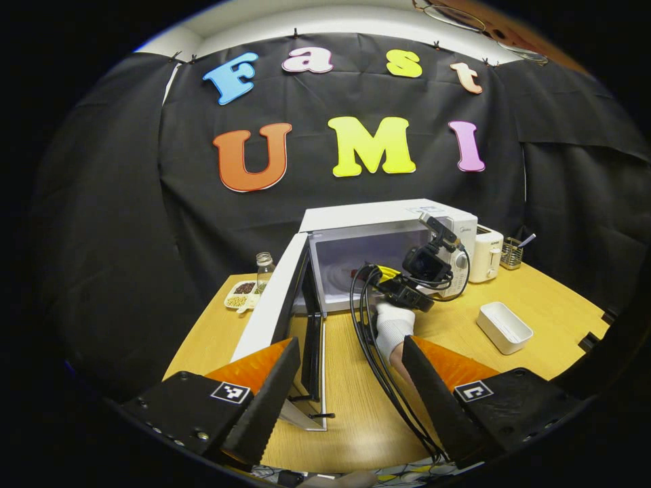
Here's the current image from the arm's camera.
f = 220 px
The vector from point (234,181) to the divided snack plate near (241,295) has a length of 46.8 centimetres.
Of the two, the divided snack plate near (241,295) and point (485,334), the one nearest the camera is point (485,334).
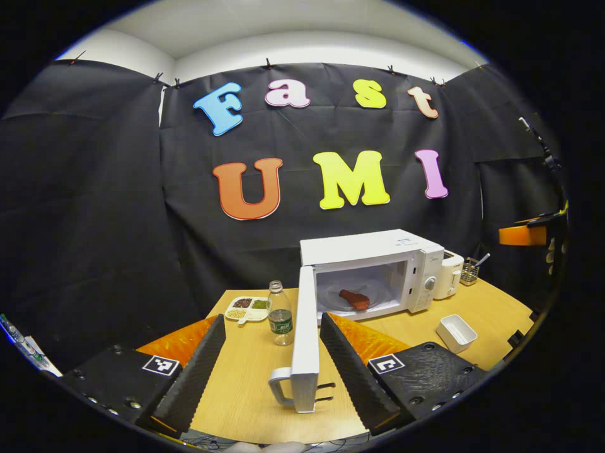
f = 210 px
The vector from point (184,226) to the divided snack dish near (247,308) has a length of 49.5 centimetres.
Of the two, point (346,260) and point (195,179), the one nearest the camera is point (346,260).
